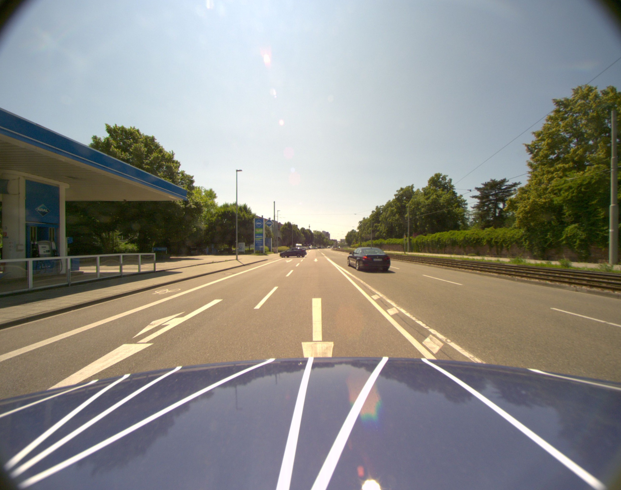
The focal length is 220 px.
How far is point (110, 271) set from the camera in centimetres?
1492

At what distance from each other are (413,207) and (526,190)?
23214mm

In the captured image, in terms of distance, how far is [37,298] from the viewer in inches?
271

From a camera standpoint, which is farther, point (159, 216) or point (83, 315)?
point (159, 216)

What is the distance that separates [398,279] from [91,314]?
1061cm

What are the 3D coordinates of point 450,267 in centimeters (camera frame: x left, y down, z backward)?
(-942, 153, -1471)

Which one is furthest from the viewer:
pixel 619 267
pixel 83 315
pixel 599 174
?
pixel 599 174

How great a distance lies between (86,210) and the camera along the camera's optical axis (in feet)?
79.3

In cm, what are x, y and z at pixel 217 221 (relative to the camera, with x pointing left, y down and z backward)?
(1878, -474, -4458)

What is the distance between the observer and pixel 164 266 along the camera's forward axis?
58.6 ft

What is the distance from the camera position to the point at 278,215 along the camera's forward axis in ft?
172

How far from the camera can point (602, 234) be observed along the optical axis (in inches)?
617

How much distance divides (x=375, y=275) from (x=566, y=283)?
7.37 m

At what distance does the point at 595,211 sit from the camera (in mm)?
16093

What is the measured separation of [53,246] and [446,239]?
1584 inches

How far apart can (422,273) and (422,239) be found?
3238 centimetres

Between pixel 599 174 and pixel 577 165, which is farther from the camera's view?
pixel 577 165

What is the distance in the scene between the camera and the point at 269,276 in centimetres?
1239

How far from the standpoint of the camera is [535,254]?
809 inches

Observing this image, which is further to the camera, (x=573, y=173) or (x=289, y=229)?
(x=289, y=229)

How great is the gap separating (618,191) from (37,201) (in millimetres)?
34490

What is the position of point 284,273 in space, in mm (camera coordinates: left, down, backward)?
(1626, 1782, -13986)

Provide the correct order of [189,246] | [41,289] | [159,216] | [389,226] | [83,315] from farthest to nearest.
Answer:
[389,226] → [189,246] → [159,216] → [41,289] → [83,315]
